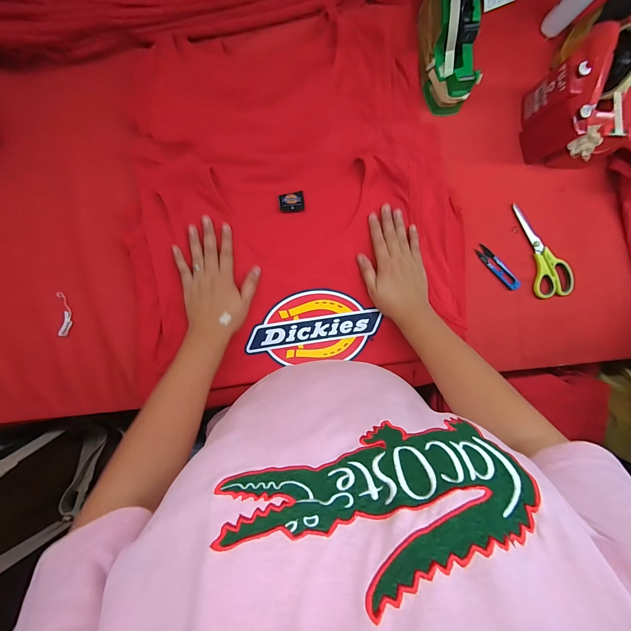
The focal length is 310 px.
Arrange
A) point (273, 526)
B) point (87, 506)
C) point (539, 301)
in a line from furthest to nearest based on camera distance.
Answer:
point (539, 301), point (87, 506), point (273, 526)

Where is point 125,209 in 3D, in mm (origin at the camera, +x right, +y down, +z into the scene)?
(-295, -165, 475)

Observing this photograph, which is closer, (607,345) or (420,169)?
(420,169)

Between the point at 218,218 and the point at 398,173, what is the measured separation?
0.977 ft

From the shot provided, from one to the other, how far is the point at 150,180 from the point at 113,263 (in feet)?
0.470

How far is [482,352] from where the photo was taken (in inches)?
21.94

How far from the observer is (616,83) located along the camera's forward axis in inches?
18.16

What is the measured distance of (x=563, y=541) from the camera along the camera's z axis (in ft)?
0.557

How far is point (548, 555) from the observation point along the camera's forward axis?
166 millimetres

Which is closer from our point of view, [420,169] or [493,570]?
[493,570]

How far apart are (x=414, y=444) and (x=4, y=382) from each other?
65.6cm

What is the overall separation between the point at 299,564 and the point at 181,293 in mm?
431

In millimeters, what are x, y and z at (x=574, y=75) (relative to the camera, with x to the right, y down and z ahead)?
(371, -345, 439)

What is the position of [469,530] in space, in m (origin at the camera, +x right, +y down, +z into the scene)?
(0.084, 0.118, 0.167)

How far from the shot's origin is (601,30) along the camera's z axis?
1.529 feet

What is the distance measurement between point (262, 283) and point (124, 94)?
351 mm

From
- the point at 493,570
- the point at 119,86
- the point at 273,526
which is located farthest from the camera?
the point at 119,86

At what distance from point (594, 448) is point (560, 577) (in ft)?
0.601

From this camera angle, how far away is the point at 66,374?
0.515 metres

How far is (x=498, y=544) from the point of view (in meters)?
0.161

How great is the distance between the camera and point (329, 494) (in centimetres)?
19.9

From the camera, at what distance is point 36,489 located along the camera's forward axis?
26.25 inches

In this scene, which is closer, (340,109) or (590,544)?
(590,544)
